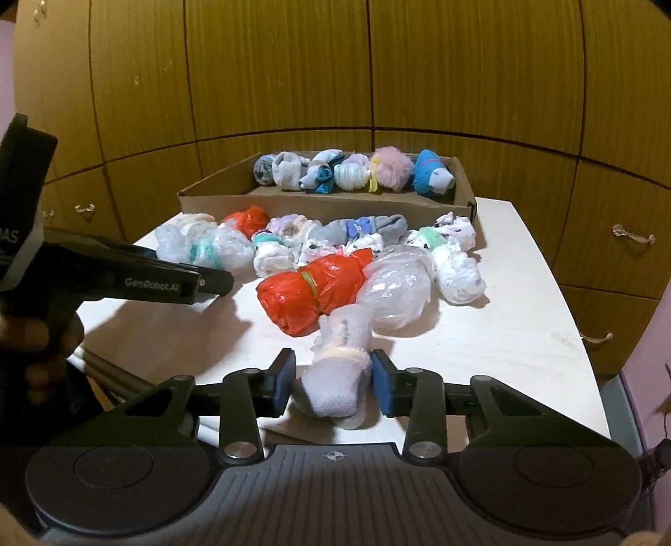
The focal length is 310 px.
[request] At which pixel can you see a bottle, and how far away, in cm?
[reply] no bottle visible
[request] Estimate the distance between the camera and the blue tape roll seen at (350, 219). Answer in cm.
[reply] not in view
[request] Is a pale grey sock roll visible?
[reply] yes
